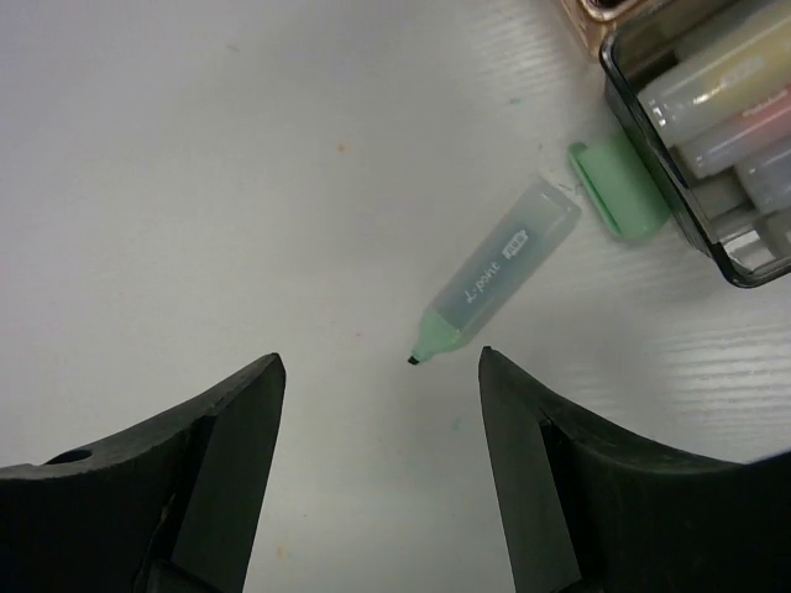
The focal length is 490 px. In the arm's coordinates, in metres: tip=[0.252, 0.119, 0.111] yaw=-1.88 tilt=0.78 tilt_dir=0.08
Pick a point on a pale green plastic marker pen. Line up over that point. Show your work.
Pale green plastic marker pen: at (541, 216)
Spot straight below the gripper: (447, 314)
Offset right in the image ≈ 0.040 m
Offset up in the image ≈ 0.043 m
Image right, in the arm's axes = (cos(yaw), sin(yaw)) = (cos(-1.88), sin(-1.88)) = (-0.304, -0.953)
Image up, in the arm's axes = (-sin(yaw), cos(yaw)) = (0.953, -0.304)
Move = offset right × image right + offset up × image up = 0.040 × (-0.304, -0.953) + 0.043 × (0.953, -0.304) = (0.029, -0.051) m
Goal = tip + move = (0.252, 0.119) + (0.029, -0.051) = (0.281, 0.068) m
Length of the move = √(0.029² + (-0.051)²) = 0.059 m
Lined up already (within 0.02 m)? 0.059 ≥ 0.02, so no
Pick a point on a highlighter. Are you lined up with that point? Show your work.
Highlighter: at (745, 67)
Spot straight below the gripper: (447, 314)
Offset right in the image ≈ 0.100 m
Offset up in the image ≈ 0.087 m
Image right, in the arm's axes = (cos(yaw), sin(yaw)) = (cos(-1.88), sin(-1.88)) = (-0.304, -0.953)
Image up, in the arm's axes = (-sin(yaw), cos(yaw)) = (0.953, -0.304)
Move = offset right × image right + offset up × image up = 0.100 × (-0.304, -0.953) + 0.087 × (0.953, -0.304) = (0.053, -0.122) m
Goal = tip + move = (0.252, 0.119) + (0.053, -0.122) = (0.305, -0.003) m
Length of the move = √(0.053² + (-0.122)²) = 0.133 m
Lined up (within 0.02 m)? 0.133 ≥ 0.02, so no
